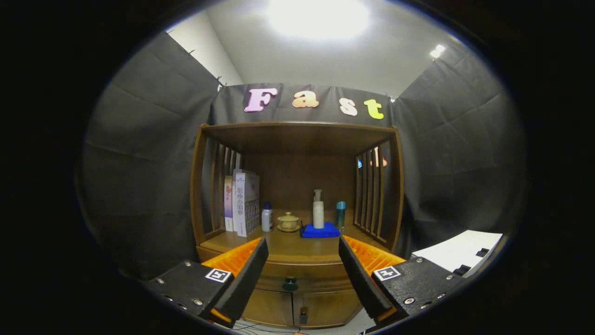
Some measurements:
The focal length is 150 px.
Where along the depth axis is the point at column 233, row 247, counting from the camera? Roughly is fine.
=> 36 centimeters
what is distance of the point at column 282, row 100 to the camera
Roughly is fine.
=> 123 centimeters
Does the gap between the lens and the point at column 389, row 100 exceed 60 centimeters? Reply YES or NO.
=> YES
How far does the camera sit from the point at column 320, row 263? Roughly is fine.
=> 30 centimeters
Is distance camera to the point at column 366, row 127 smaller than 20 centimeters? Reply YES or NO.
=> NO
